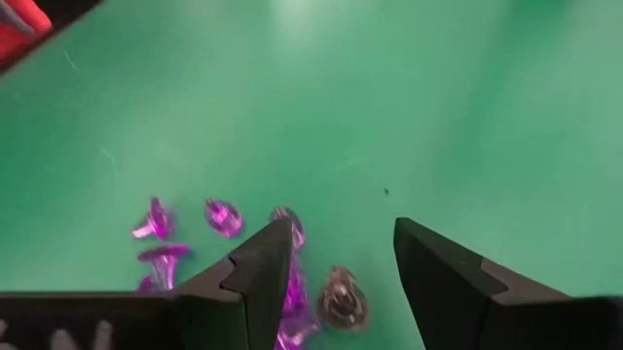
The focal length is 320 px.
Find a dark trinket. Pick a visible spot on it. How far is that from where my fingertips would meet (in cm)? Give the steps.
Where the fingertips would meet: pixel (345, 230), depth ≈ 10.9 cm
Dark trinket: pixel (343, 297), depth ≈ 13.6 cm
Ahead = object depth - fingertip depth = 13.6 - 10.9 = 2.7 cm
Right of the fingertips ≈ 0.2 cm
Down from the fingertips ≈ 3.4 cm
Distance = √(ahead² + right² + down²) = √(2.7² + 0.2² + 3.4²) = 4.3 cm
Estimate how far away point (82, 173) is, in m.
0.19
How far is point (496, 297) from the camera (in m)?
0.06
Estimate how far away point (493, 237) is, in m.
0.15
